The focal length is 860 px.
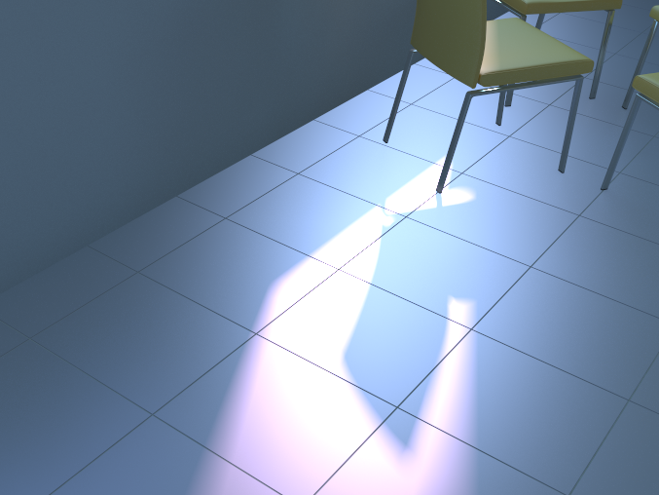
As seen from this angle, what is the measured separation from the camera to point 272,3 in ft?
8.50

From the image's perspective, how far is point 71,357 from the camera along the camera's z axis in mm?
1906

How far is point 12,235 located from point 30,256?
0.09 metres

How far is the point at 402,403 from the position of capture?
187 centimetres

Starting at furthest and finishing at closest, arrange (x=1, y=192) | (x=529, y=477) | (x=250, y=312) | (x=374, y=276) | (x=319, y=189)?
(x=319, y=189), (x=374, y=276), (x=250, y=312), (x=1, y=192), (x=529, y=477)

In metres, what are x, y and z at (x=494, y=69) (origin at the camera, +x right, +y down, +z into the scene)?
(0.47, -0.50, 2.52)

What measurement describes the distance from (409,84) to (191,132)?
1.16 m

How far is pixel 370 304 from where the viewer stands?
7.11ft

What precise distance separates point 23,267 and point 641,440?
149cm

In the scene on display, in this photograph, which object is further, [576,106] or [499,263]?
[576,106]

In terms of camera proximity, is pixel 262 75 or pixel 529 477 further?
pixel 262 75

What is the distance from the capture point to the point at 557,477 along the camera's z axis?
5.69 ft

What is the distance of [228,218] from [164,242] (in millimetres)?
215

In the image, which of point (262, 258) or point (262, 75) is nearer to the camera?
point (262, 258)

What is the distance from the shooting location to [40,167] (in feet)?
6.70

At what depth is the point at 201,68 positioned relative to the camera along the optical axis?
7.94ft

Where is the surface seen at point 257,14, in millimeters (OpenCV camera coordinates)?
(-211, -678, 2549)

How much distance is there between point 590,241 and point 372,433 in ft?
3.43

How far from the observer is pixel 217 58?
247 cm

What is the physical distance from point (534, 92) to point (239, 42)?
1.35 meters

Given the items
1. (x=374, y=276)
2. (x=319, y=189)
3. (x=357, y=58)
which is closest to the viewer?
(x=374, y=276)

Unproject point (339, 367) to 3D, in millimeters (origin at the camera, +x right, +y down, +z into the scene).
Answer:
(22, 273, 1955)

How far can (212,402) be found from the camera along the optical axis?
182cm
